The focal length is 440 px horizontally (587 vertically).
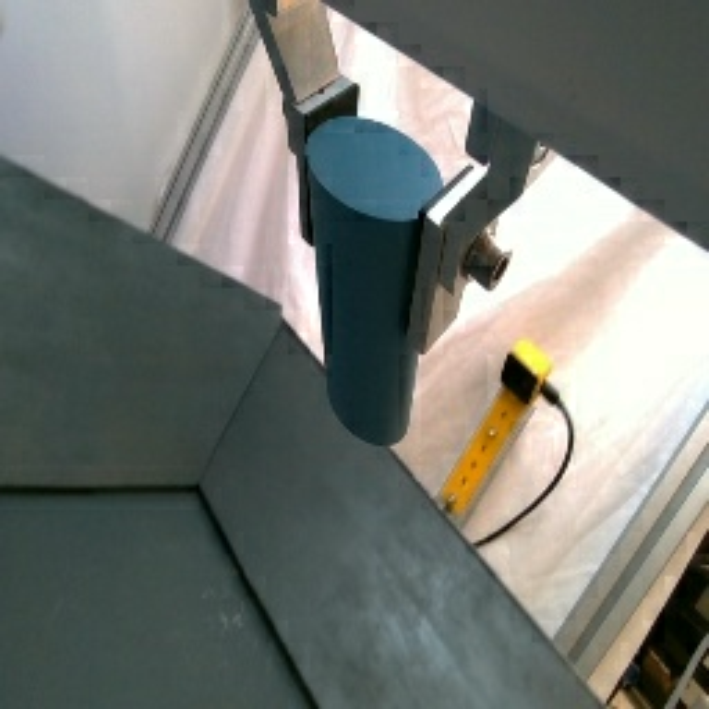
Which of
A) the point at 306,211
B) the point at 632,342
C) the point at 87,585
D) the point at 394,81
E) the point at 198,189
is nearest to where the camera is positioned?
the point at 306,211

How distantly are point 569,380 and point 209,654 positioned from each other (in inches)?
17.96

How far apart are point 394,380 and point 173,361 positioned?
389 mm

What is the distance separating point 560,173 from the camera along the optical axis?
22.47 inches

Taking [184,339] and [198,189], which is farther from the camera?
[198,189]

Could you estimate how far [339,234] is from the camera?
0.124m

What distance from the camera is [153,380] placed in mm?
462

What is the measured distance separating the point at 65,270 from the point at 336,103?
36.6cm

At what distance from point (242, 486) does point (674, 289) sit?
1.729 feet

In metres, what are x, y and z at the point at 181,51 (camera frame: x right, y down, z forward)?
(-0.334, -0.467, 0.872)

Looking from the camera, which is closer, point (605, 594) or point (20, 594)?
point (20, 594)

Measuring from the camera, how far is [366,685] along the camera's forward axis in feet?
1.302

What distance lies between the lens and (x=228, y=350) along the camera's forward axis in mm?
556

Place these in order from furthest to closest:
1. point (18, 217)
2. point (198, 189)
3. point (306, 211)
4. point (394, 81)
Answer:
point (198, 189) → point (394, 81) → point (18, 217) → point (306, 211)

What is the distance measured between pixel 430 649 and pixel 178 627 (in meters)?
0.233

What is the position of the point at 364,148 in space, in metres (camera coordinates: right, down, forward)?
(0.005, -0.046, 0.128)

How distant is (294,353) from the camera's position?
0.614 m

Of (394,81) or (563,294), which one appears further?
(394,81)

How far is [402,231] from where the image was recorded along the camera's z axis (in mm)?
117

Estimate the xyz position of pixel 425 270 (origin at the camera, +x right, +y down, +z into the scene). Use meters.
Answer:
(0.021, -0.018, 0.117)

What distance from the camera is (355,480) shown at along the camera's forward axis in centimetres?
51.1

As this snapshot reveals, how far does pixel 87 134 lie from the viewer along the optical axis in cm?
81.8

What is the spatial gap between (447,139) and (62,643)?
651mm
